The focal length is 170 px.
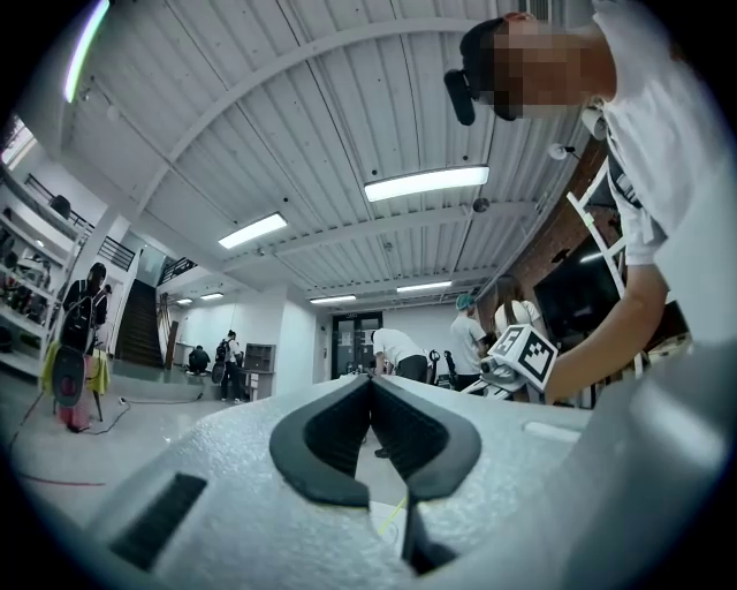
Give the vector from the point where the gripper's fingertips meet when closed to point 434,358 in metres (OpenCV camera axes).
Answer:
(0.992, 0.959, 2.347)

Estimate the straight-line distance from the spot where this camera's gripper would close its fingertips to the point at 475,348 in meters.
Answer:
1.931

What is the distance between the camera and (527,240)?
7.221ft

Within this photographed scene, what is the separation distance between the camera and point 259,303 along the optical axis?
403.3cm

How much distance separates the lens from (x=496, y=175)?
66.32 inches

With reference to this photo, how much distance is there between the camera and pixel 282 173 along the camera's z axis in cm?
167.8

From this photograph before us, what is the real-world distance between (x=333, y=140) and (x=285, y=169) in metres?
0.666

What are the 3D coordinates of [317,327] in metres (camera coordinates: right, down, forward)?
(-1.408, 0.966, 4.585)

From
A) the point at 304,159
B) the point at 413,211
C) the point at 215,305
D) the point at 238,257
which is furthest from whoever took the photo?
the point at 215,305

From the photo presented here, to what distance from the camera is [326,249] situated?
3114 mm

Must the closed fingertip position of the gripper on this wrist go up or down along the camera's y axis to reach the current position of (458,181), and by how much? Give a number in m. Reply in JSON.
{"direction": "up", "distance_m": 1.145}

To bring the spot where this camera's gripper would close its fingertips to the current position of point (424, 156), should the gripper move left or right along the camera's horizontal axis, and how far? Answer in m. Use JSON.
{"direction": "right", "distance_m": 0.599}

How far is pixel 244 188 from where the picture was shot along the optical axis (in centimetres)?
176.0

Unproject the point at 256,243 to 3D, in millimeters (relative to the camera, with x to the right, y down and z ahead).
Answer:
(-2057, -893, 2796)

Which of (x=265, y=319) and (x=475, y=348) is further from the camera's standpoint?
(x=265, y=319)

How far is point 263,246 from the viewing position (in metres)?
2.864

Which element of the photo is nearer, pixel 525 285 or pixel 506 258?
pixel 525 285

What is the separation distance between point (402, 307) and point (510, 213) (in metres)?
3.365

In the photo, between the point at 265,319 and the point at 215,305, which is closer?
the point at 265,319

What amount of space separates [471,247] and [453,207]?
1.301 metres

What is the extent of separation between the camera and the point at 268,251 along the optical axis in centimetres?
281.3

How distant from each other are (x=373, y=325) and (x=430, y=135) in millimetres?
4105

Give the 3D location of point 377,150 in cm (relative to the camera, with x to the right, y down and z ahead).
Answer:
(8.7, -149.8, 153.1)

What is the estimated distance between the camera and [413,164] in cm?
166.6

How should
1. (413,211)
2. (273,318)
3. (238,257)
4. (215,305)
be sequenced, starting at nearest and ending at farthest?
1. (413,211)
2. (238,257)
3. (273,318)
4. (215,305)

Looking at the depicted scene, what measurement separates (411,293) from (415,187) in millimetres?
3154

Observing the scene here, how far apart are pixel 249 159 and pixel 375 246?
7.533 feet
